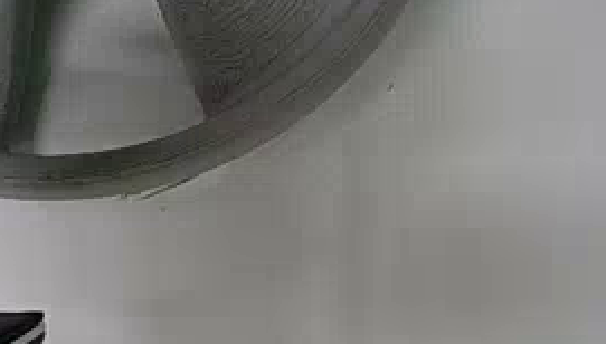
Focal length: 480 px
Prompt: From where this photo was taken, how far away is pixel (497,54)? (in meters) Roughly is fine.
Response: about 0.22 meters

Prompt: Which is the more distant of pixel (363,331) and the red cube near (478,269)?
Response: There isn't a red cube in this view.

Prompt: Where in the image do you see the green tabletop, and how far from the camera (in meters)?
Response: I can't spot any green tabletop.

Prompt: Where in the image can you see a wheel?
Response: (282,5)

